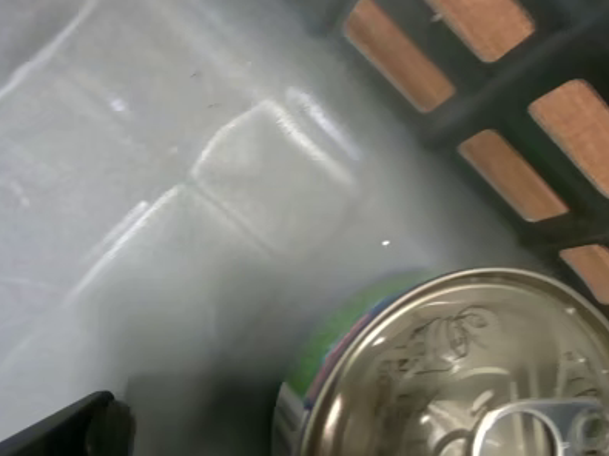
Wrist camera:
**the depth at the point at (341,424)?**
Depth: 8.9 centimeters.

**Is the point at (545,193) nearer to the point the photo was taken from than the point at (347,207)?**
yep

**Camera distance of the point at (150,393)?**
Roughly 11.0 centimeters from the viewpoint.

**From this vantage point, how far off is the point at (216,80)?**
I'd say 12.0 centimeters.

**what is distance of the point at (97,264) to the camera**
11.1 centimeters.

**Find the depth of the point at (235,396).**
That's 11.3 centimeters.

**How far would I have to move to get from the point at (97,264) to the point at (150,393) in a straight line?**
About 2.9 centimeters.

